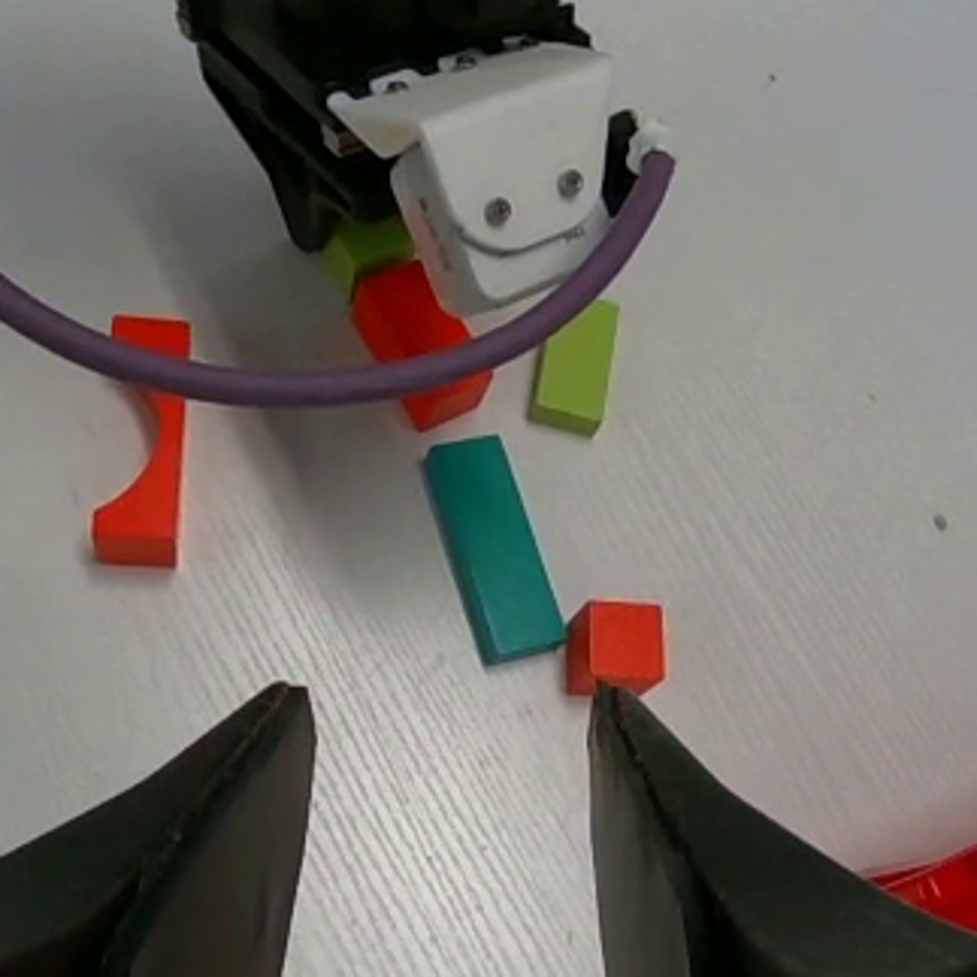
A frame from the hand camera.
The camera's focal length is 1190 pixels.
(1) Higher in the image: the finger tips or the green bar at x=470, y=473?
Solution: The green bar at x=470, y=473
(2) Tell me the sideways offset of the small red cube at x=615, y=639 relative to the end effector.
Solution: Right by 4.2 cm
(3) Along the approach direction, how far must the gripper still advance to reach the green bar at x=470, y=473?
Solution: Approx. 19.7 cm
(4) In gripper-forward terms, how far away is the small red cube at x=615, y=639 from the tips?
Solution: Approx. 14.1 cm
